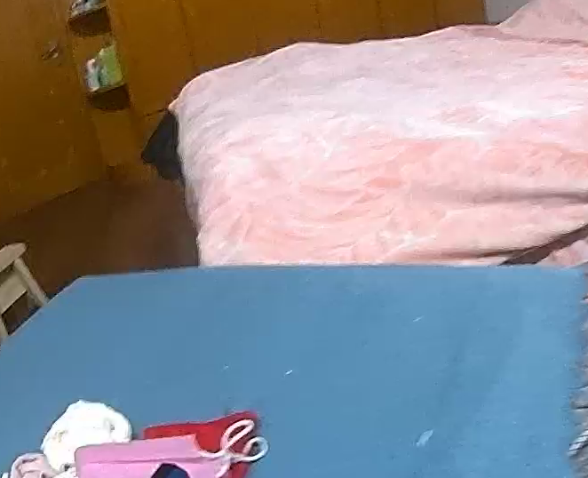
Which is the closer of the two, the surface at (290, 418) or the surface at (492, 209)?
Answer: The surface at (290, 418) is nearer the lens.
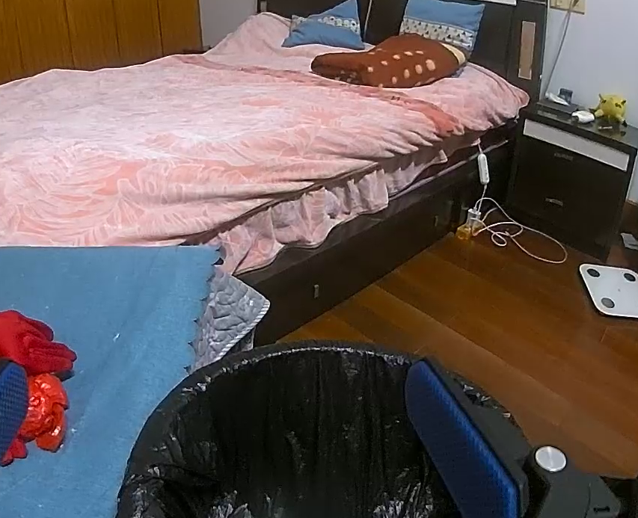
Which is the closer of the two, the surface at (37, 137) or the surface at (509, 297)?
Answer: The surface at (37, 137) is nearer the lens.
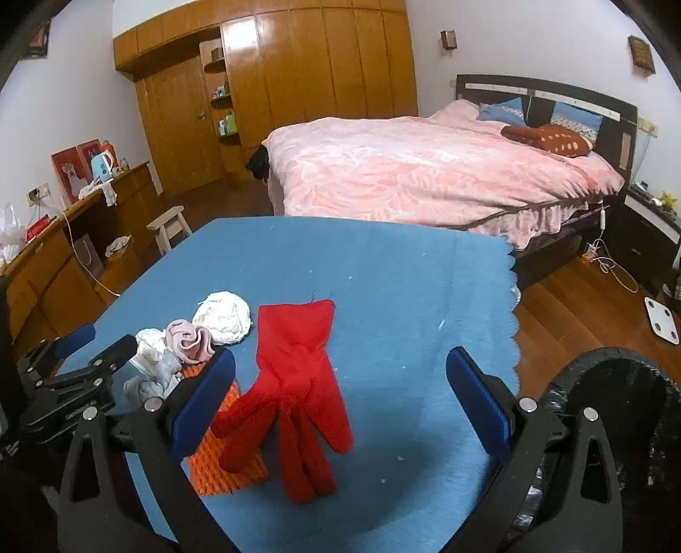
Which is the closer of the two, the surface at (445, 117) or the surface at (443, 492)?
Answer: The surface at (443, 492) is nearer the lens.
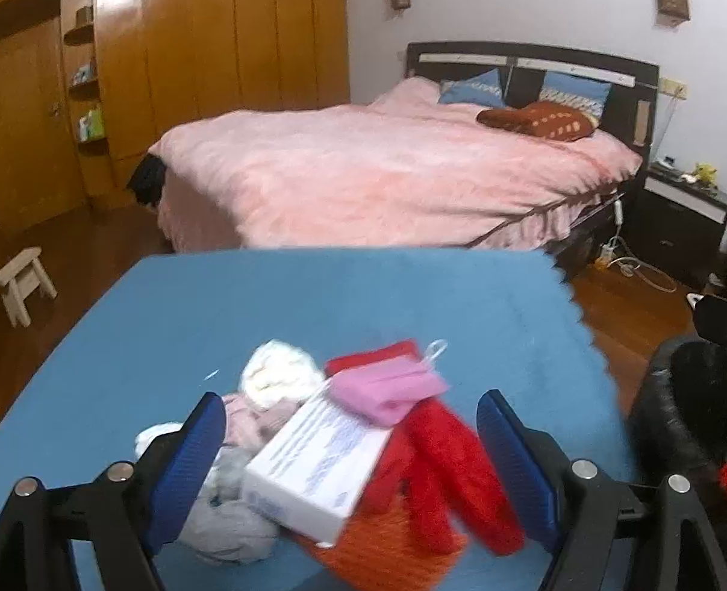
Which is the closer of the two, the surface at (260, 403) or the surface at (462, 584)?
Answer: The surface at (462, 584) is nearer the lens.
